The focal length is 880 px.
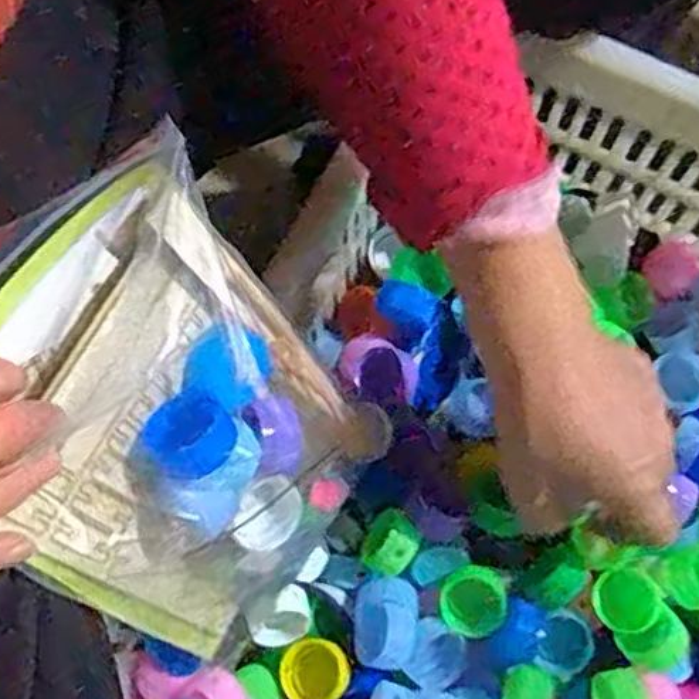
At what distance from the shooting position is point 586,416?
37.9 centimetres

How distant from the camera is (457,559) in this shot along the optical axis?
1.497 ft

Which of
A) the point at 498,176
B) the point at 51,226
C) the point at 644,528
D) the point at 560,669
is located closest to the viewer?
the point at 51,226

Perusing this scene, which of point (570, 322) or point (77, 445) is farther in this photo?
point (570, 322)

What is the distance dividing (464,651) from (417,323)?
17.0cm

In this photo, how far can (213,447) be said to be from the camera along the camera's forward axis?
0.335 m

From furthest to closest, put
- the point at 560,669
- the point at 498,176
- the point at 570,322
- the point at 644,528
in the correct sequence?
the point at 560,669 > the point at 644,528 > the point at 570,322 > the point at 498,176

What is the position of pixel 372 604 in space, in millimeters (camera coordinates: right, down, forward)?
(12, 130, 455)

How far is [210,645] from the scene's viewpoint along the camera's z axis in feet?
1.376

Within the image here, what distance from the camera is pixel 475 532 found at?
45.9cm

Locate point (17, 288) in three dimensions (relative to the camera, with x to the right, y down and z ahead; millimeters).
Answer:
(-108, -20, 290)

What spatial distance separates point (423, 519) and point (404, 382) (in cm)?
7.4

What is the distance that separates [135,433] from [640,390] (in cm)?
22.2

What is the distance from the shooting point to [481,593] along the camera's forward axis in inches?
17.70

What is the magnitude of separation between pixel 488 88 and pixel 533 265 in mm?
72

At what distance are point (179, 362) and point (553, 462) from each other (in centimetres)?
17.0

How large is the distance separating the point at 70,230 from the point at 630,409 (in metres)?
0.248

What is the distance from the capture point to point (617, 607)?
0.445m

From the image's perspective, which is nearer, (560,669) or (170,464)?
(170,464)

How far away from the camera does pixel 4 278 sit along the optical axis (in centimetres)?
28.7

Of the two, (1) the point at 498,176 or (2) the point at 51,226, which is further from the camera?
(1) the point at 498,176

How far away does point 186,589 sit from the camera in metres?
0.391

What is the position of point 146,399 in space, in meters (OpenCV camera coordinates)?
(-0.077, 0.019, 0.337)
